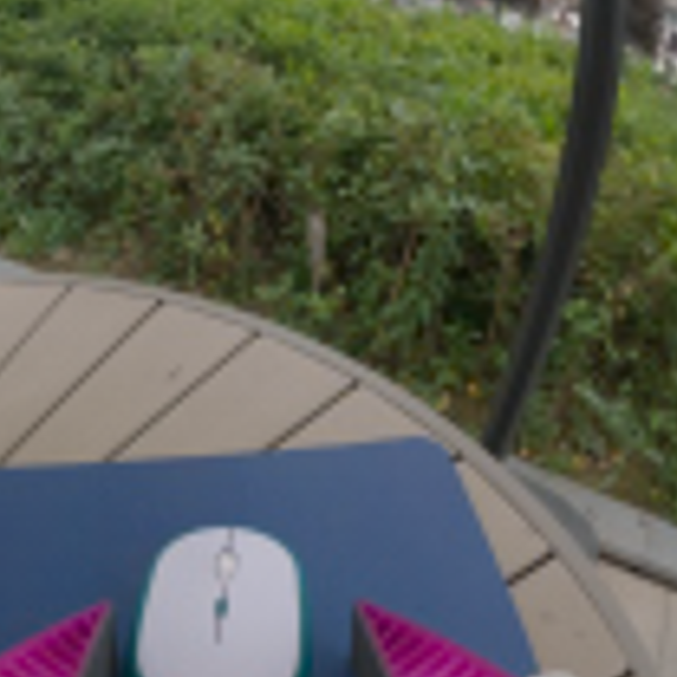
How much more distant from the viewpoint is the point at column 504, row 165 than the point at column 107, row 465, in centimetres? 96.6 centimeters.
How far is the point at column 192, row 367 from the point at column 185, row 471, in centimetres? 8.1 centimeters.
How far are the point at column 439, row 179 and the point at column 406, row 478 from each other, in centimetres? 112.0 centimeters.
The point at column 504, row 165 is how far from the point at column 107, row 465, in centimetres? 116.9 centimeters.
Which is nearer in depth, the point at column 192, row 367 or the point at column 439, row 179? The point at column 192, row 367.
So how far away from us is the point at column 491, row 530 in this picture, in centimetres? 23.9 centimeters.
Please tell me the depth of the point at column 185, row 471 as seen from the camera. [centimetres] 24.2 centimeters.
